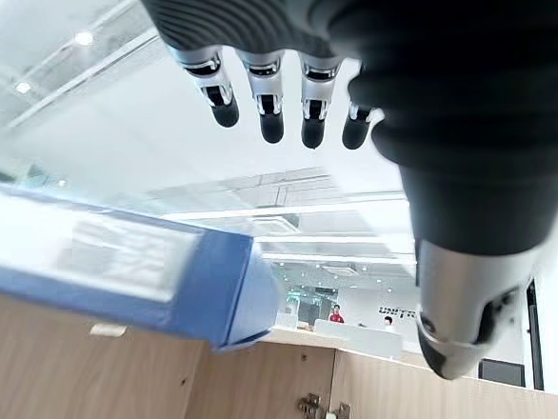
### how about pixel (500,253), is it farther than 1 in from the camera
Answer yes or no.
Yes

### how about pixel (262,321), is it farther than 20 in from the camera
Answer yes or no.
No

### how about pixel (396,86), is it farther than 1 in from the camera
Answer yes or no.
Yes

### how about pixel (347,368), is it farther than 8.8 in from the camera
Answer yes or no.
Yes

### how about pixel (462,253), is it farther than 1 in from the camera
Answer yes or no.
Yes

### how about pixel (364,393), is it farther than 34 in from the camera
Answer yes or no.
No

